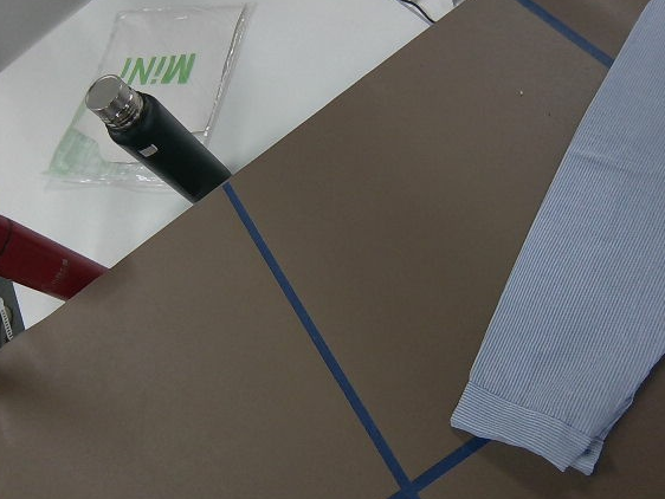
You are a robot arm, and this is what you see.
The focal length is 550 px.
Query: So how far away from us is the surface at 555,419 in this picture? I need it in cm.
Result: approximately 43.7 centimetres
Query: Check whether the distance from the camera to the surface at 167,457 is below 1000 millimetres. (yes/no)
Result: yes
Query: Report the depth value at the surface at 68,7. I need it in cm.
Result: approximately 106.7 centimetres
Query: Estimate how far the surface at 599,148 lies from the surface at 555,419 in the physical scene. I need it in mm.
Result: approximately 258 millimetres
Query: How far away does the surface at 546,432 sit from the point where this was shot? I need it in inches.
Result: approximately 17.1 inches
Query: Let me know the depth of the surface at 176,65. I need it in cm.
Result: approximately 92.3 centimetres
